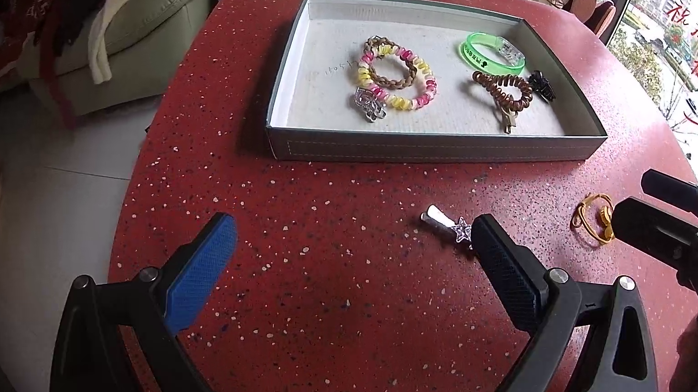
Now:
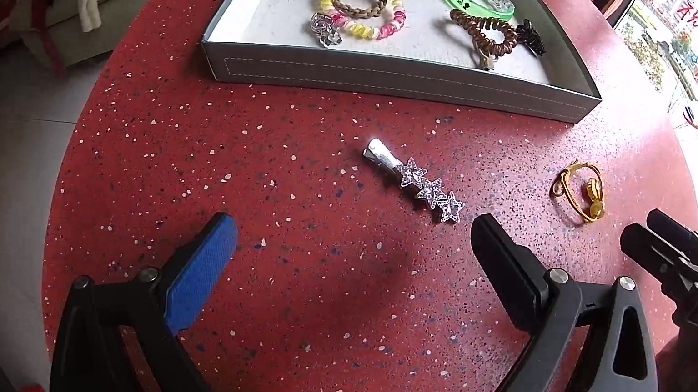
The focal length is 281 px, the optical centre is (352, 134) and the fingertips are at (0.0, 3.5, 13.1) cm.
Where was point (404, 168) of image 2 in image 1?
[457, 227]
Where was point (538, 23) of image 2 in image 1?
[546, 70]
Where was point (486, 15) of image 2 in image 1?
[503, 73]
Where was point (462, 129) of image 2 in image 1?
[496, 184]
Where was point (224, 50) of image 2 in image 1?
[288, 135]
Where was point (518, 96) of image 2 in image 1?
[538, 149]
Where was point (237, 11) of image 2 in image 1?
[285, 89]
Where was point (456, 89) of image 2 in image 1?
[488, 151]
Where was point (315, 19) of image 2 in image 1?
[358, 94]
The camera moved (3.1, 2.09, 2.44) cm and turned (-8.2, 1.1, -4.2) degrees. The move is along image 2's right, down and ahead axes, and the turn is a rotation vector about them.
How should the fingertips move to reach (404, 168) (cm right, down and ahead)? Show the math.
In image 1: (457, 227)
Lens distortion: too large to triangulate
Depth ≈ 14.0 cm
Right of the camera = (x - centre x) × depth / focal length = (404 - 352) × 14.0 / 281 = 2.6 cm
Down from the camera = (y - centre y) × depth / focal length = (168 - 134) × 14.0 / 281 = 1.7 cm
Offset = (right, down, depth) - fingertips = (2.6, 1.7, 14.0) - (0.0, 3.5, 13.1) = (2.6, -1.8, 0.9) cm
Between the fingers? maybe
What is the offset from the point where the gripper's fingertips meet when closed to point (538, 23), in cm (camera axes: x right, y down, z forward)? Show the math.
In image 1: (546, 70)
Lens distortion: too large to triangulate
Depth ≈ 23.2 cm
Right of the camera ≈ 19.6 cm
Down from the camera ≈ -11.8 cm
Offset = (right, down, depth) - fingertips = (19.6, -11.8, 23.2) - (0.0, 3.5, 13.1) = (19.6, -15.3, 10.1) cm
Between the fingers? no
